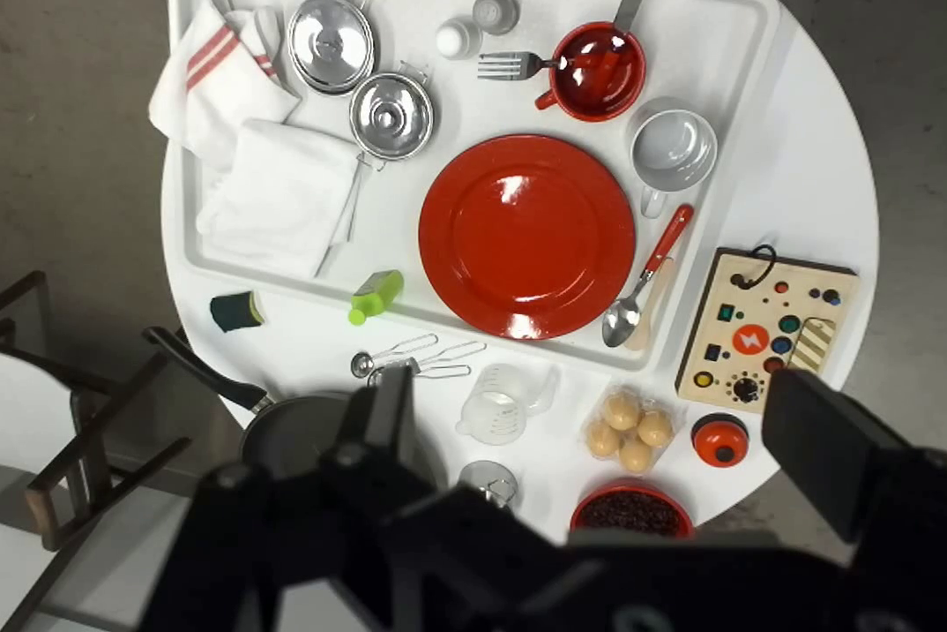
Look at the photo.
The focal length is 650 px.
> How far from the camera would you say the red-striped cloth at (204, 112) is? Roughly is fine.
75 cm
> Compared to 60 cm, is the red plate at (525, 235) wider?
No
> Could you check which is nearer to the camera, the white tray at (702, 67) or the white cloth at (287, 199)?
The white tray
> Let me know the depth of the red plate at (525, 235). Roughly is fine.
78 cm
